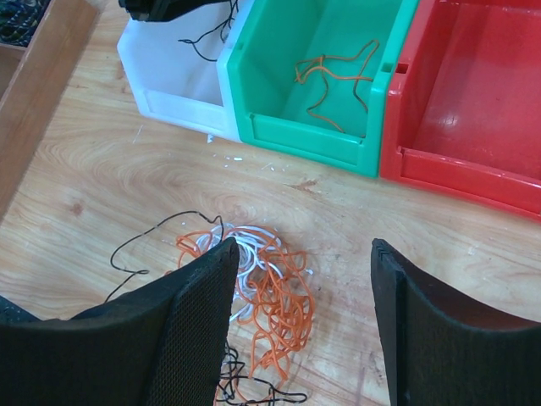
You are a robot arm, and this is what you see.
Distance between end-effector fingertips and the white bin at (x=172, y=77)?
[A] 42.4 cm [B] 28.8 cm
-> [B] 28.8 cm
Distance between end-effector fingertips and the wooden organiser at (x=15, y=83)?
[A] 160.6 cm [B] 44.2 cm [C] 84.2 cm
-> [B] 44.2 cm
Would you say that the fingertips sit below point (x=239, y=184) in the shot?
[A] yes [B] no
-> [A] yes
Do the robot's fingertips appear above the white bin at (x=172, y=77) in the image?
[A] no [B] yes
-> [A] no
